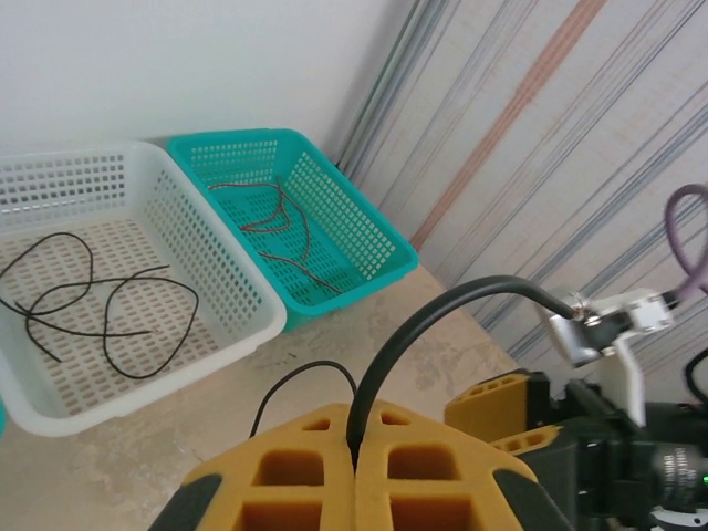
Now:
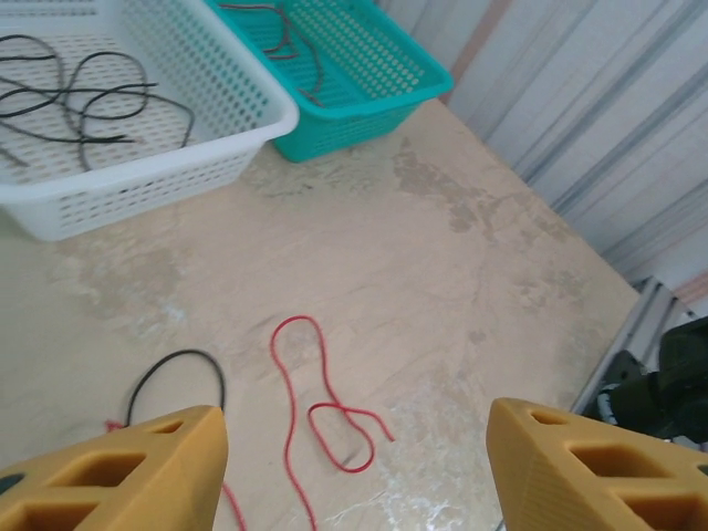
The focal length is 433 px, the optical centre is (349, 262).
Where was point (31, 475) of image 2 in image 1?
on the gripper
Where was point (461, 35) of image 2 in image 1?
[430, 199]
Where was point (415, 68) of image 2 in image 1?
[388, 243]
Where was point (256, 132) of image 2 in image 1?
[250, 339]
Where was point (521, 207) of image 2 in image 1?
[481, 358]
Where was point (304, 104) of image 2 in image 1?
[291, 303]
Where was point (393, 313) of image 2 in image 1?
hidden
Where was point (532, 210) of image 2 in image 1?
[491, 360]
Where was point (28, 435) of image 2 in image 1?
out of view
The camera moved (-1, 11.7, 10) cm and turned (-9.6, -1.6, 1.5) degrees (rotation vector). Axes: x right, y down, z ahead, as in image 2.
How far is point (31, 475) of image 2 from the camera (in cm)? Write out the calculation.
In image 1: it moves with the camera, so can't triangulate
Estimated depth ≈ 6.5 cm
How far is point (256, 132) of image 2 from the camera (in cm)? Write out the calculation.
In image 1: (250, 339)
Lens distortion: small
Without the rotation = (250, 339) rotated by (9.6, 1.6, -1.5) degrees = (265, 268)
Disparity in y = 268 - 132 = 136 px
Pixels from centre = 268 - 262 = 6 px
Depth = (focal length · move down - pixels from centre · move ahead) / disparity = (433 · 11.7 - 6 · 10) / 136 = (5066.1 - 60) / 136 = 5006.1 / 136 = 36.8 cm
